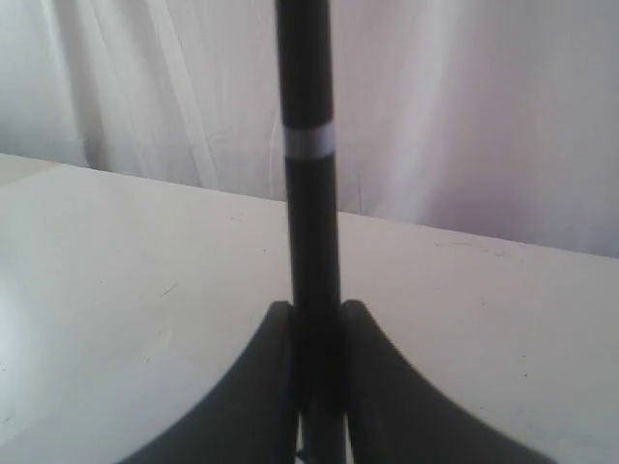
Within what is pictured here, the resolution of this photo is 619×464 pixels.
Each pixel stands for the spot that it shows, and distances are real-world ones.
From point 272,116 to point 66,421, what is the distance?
0.572 meters

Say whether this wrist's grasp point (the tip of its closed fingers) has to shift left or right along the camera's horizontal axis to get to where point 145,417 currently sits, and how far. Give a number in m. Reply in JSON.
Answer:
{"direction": "left", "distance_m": 0.142}

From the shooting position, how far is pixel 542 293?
0.495m

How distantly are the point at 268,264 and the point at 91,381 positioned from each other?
0.242 metres

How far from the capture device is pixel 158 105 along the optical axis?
3.434 ft

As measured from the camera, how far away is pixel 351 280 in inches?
22.13

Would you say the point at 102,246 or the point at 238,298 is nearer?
the point at 238,298

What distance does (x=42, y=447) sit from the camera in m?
0.399

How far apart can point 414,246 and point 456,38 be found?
0.263m

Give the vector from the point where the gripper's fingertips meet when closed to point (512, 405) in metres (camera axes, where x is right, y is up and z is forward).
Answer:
(0.157, -0.117, 0.254)

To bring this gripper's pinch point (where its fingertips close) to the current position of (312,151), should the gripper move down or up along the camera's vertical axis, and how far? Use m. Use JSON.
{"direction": "up", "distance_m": 0.045}

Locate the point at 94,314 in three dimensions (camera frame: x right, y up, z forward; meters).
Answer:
(-0.254, -0.123, 0.570)

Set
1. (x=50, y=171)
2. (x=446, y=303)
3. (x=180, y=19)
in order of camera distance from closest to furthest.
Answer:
(x=446, y=303)
(x=180, y=19)
(x=50, y=171)

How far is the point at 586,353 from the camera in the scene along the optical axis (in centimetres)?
41.3

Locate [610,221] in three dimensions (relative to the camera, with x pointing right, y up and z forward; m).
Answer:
(0.362, -0.013, 0.576)

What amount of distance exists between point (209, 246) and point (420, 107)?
357 millimetres

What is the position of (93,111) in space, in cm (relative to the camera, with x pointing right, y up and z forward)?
(-55.0, 25.4, 122.7)

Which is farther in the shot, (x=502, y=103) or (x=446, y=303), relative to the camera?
(x=502, y=103)

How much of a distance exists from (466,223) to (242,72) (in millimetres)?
460

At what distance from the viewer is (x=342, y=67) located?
707 mm

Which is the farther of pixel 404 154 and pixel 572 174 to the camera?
pixel 404 154

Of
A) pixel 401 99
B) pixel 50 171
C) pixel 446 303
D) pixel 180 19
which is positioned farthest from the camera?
pixel 50 171

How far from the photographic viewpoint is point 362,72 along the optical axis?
691mm

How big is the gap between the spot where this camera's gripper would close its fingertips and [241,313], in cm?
42.6

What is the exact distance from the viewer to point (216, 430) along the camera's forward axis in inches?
2.69

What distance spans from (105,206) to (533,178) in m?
0.730

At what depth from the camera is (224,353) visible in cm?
47.5
